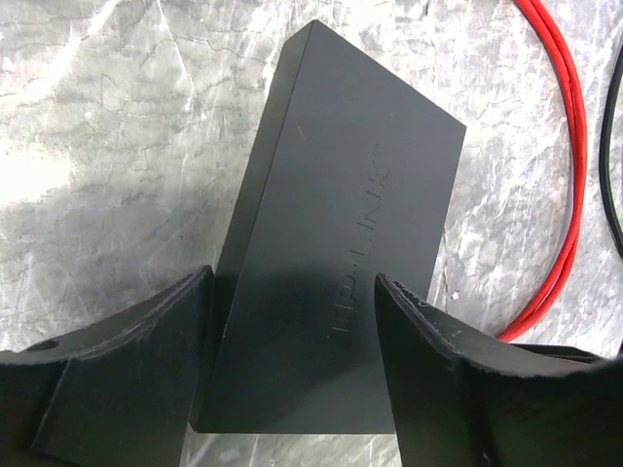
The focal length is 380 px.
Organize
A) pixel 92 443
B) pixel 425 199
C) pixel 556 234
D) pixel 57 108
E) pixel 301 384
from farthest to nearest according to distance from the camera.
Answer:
pixel 556 234 → pixel 425 199 → pixel 301 384 → pixel 57 108 → pixel 92 443

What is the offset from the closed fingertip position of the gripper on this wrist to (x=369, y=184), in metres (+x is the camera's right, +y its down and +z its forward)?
(0.031, -0.039, 0.011)

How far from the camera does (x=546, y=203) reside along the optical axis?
291 millimetres

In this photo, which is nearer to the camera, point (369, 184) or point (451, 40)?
point (369, 184)

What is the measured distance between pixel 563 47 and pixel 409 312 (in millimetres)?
290

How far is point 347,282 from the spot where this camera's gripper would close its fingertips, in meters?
0.022

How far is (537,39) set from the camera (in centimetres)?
27.4

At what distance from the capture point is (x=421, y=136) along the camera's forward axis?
0.575 ft

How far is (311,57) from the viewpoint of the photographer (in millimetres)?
143

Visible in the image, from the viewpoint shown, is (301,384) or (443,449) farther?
(301,384)

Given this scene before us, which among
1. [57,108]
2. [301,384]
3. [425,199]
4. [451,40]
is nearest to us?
[57,108]

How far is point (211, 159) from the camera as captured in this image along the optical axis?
0.500 feet

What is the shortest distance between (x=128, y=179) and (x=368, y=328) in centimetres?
11.3

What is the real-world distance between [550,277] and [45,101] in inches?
13.11

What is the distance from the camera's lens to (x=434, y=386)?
0.079 meters

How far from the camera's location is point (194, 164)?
14.9cm

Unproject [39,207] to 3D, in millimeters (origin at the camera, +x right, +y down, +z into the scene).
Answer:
(-89, -9, 123)

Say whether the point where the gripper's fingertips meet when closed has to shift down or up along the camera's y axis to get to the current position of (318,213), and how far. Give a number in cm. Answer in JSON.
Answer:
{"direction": "up", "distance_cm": 2.6}

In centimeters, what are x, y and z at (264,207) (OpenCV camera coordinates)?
(-1.6, -1.0, 13.5)

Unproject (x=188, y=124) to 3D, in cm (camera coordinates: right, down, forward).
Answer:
(-4.7, -4.3, 14.7)

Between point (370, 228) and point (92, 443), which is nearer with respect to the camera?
point (92, 443)

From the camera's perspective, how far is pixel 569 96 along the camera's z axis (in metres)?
0.295

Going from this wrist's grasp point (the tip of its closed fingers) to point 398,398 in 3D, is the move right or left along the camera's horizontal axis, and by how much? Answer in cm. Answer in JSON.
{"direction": "right", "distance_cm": 3.2}

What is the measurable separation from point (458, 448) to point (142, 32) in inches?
6.24

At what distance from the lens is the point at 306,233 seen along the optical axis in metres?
0.145

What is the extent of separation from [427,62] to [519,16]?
104 millimetres
